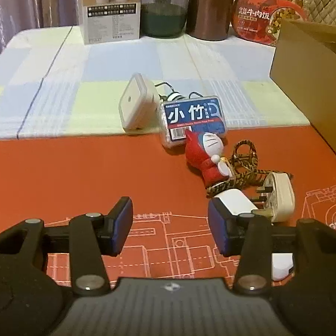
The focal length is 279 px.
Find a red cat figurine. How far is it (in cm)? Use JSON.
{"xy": [209, 159], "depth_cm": 30.0}
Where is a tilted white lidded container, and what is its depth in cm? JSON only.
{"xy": [136, 102], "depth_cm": 34.6}
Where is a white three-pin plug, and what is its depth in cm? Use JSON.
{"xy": [281, 196], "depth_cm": 25.5}
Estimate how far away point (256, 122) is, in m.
0.411
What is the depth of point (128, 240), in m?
0.252
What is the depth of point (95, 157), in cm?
33.4
